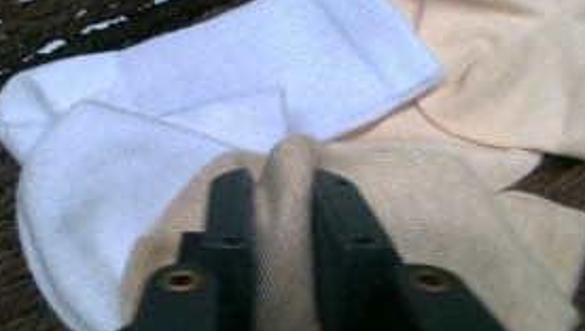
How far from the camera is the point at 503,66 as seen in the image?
0.18 metres

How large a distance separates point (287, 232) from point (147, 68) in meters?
0.10

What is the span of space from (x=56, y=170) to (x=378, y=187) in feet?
0.29

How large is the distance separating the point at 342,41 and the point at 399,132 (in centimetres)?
4.0

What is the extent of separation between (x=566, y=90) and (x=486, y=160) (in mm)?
38

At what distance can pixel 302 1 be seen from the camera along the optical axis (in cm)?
18.6

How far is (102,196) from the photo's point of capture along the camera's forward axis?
0.13 meters

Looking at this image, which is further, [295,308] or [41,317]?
[41,317]

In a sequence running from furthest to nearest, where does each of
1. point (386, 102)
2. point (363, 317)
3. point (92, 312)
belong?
point (386, 102), point (92, 312), point (363, 317)

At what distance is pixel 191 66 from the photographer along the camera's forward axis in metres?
0.17

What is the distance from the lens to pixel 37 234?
0.12 meters

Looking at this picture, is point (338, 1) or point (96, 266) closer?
point (96, 266)

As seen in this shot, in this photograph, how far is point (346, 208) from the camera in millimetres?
89

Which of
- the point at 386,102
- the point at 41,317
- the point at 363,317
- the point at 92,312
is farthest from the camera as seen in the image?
the point at 386,102

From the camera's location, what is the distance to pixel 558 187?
176 millimetres

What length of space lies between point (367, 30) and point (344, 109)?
1.30 inches

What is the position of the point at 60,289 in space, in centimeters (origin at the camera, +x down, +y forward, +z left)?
(3.4, 11.8, 6.4)

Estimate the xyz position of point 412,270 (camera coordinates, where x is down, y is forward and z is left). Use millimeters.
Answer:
(17, 76, -19)

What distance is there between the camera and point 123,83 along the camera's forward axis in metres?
0.16

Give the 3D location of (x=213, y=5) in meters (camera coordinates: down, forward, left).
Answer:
(-0.068, 0.195, 0.034)

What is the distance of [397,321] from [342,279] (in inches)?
0.45

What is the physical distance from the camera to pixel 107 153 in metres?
0.13

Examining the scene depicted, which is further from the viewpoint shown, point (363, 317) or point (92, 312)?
point (92, 312)
